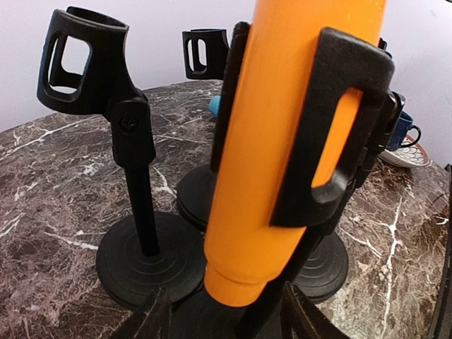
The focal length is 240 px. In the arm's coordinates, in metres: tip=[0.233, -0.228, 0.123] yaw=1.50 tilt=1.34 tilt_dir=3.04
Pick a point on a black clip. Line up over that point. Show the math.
Black clip: pixel (347, 63)
Spot straight below the gripper: (225, 299)
Offset right in the image ≈ 0.011 m
Offset up in the image ≈ 0.002 m
Image right, in the arm's axes = (cos(yaw), sin(yaw)) = (cos(1.50), sin(1.50)) = (0.071, 0.997)
Image up, in the arm's axes = (-sin(yaw), cos(yaw)) = (-0.997, 0.071)
Move = offset right × image right + offset up × image up = 0.011 × (0.071, 0.997) + 0.002 × (-0.997, 0.071) = (-0.001, 0.011) m
Goal = tip + move = (0.233, -0.228) + (-0.001, 0.011) = (0.232, -0.217) m
Distance to move = √((-0.001)² + 0.011²) = 0.011 m
Lined up to begin with (within 0.02 m)? 0.011 < 0.02, so yes
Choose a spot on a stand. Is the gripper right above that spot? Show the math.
Stand: pixel (150, 252)
Spot straight below the gripper: (225, 299)
Offset right in the image ≈ -0.053 m
Offset up in the image ≈ 0.073 m
Image right, in the arm's axes = (cos(yaw), sin(yaw)) = (cos(1.50), sin(1.50)) = (0.071, 0.997)
Image up, in the arm's axes = (-sin(yaw), cos(yaw)) = (-0.997, 0.071)
Move = offset right × image right + offset up × image up = -0.053 × (0.071, 0.997) + 0.073 × (-0.997, 0.071) = (-0.077, -0.048) m
Goal = tip + move = (0.233, -0.228) + (-0.077, -0.048) = (0.156, -0.276) m
Distance to move = √((-0.077)² + (-0.048)²) = 0.091 m
Lined up (within 0.02 m)? 0.091 ≥ 0.02, so no
